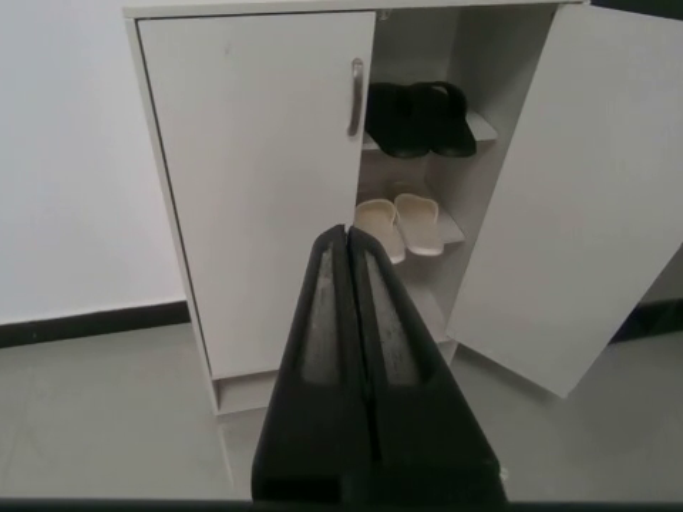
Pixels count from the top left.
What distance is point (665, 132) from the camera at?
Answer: 56.0cm
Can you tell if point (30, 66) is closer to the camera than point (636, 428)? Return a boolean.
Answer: true
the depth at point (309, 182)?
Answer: 59.3cm
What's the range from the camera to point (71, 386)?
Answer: 93.1cm
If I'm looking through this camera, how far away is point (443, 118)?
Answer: 70.5cm
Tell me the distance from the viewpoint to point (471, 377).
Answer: 103.8cm
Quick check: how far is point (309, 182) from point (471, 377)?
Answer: 65.6cm
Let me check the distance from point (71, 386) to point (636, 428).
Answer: 117.2cm
